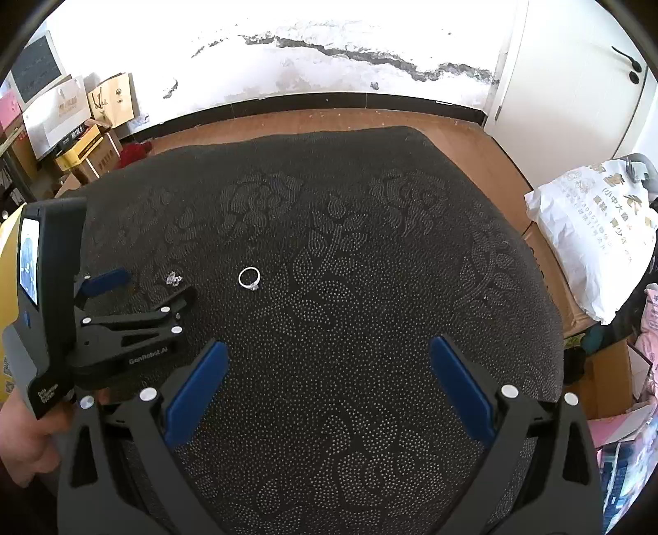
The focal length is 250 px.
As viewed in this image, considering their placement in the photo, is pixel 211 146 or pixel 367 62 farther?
pixel 367 62

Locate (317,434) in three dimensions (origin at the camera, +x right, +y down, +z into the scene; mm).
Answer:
(-9, 110, 142)

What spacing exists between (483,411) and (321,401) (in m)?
0.117

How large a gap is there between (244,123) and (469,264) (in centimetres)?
143.9

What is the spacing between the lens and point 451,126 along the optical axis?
3.986ft

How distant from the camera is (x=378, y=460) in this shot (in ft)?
0.432

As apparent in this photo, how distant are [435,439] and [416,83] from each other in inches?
62.62

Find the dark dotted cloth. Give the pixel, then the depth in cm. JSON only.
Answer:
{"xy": [350, 214], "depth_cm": 23.9}

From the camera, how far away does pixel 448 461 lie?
12.6cm

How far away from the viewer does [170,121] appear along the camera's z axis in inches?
45.92

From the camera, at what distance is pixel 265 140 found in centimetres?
31.5

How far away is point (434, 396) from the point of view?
6.04 inches

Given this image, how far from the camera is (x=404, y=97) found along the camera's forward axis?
1.183 m

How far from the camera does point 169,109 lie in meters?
1.094

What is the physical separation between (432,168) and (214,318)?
293mm

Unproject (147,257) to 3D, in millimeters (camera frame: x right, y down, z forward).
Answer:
(-195, -12, 215)

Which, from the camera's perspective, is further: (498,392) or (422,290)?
(422,290)
